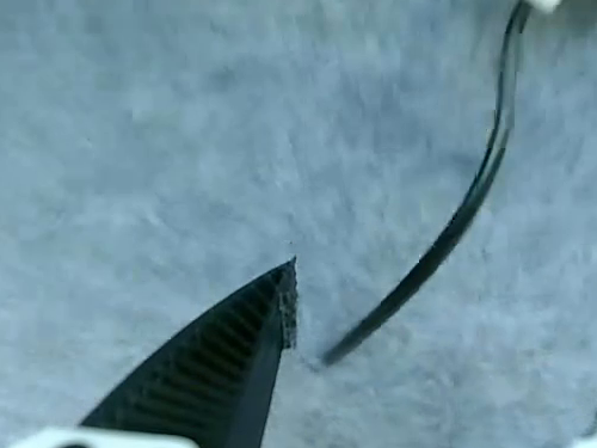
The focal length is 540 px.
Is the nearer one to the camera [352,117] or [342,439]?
[352,117]

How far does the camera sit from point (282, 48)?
129mm

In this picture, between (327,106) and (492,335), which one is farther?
(492,335)

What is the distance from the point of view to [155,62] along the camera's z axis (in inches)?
5.30

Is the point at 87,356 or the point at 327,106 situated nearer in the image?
the point at 327,106

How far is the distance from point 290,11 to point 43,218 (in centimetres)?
9.4

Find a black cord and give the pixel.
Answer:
[467, 200]

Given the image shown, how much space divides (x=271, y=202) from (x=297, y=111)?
0.088 ft

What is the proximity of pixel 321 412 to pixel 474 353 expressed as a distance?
0.054 metres

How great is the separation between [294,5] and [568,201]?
0.085 m

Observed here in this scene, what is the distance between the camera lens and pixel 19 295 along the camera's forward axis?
0.579ft

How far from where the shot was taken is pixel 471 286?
15.1 centimetres

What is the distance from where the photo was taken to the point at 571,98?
12.6 centimetres

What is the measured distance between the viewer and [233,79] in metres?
0.134

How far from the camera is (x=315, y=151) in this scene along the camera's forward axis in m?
0.139

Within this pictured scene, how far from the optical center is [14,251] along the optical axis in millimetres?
169

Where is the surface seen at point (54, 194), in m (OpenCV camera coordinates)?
(-0.069, -0.009, 0.157)

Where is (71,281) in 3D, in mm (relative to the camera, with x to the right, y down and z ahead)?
(-70, 18, 170)
